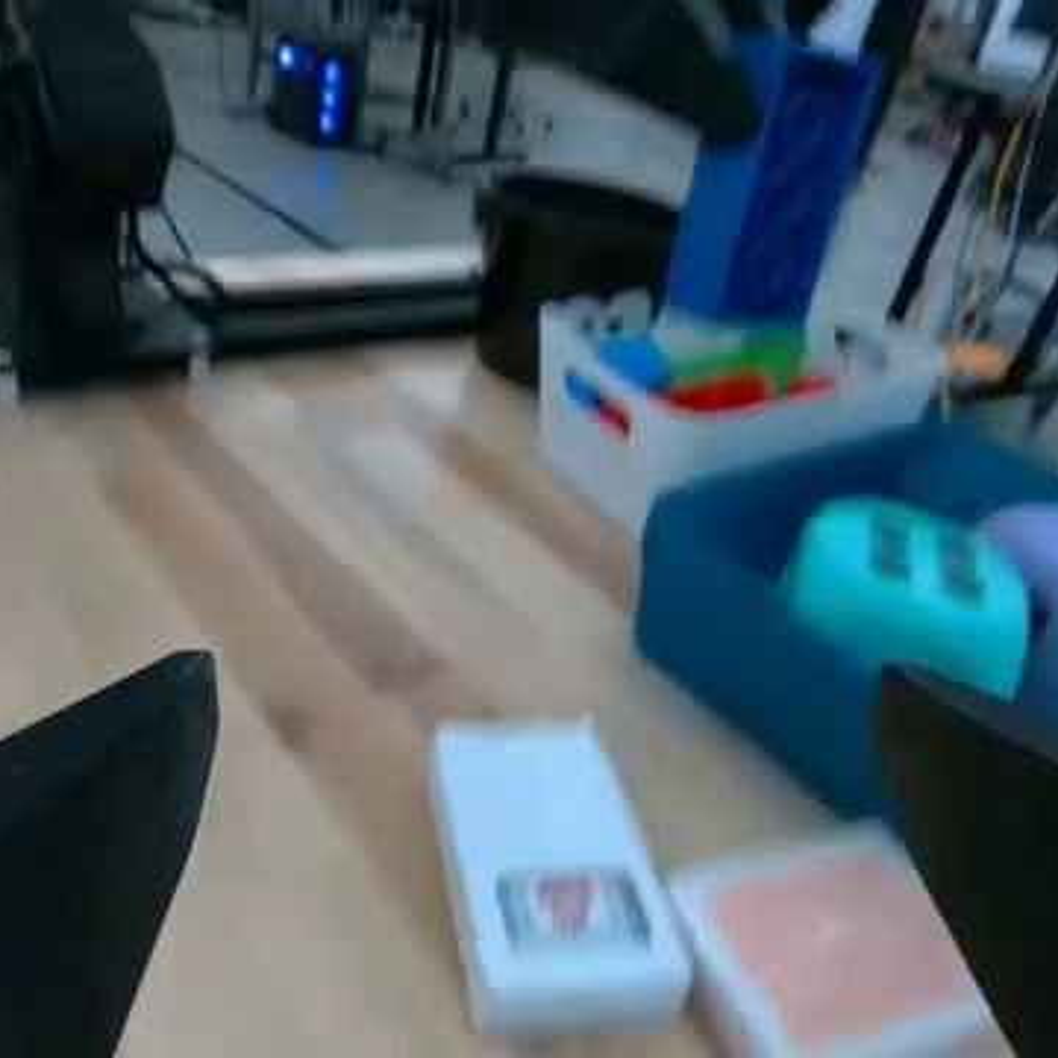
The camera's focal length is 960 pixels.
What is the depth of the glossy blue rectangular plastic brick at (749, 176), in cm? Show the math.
Actual size ≈ 3.6 cm
Opposite edges: (697, 160), (841, 204)
Apparent size = √((841 - 697)² + (204 - 160)²) = 151 px
Depth = focal length · actual size / apparent size = 960 · 3.6 / 151 = 22.9 cm
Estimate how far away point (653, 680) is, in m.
0.40
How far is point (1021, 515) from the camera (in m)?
0.40
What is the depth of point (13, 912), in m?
0.07
